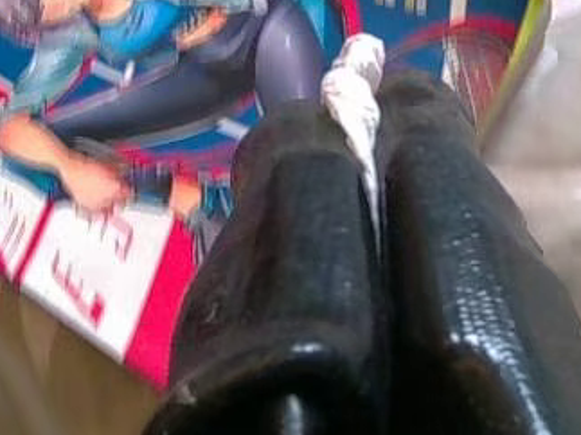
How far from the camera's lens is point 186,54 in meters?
0.21

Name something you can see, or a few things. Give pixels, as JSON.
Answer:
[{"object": "small white scrap", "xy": [353, 90]}]

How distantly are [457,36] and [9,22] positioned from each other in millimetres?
151

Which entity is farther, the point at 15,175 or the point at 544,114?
the point at 15,175

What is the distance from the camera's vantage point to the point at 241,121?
193 mm

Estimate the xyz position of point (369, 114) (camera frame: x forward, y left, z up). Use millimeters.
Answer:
(89, -10, 13)

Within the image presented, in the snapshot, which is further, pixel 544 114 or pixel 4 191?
pixel 4 191

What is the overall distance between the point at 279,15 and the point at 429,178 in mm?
145

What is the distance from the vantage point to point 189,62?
0.685 ft

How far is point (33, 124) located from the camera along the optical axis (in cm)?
22.1

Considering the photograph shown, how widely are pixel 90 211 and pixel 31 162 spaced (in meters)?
0.03

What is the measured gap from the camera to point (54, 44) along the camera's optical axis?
0.764ft

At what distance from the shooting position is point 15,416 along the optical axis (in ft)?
0.67

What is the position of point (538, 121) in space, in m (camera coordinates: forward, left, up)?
(0.178, -0.063, 0.024)

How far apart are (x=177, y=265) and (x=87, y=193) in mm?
38

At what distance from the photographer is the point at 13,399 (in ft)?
0.67

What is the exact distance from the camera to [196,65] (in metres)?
0.21
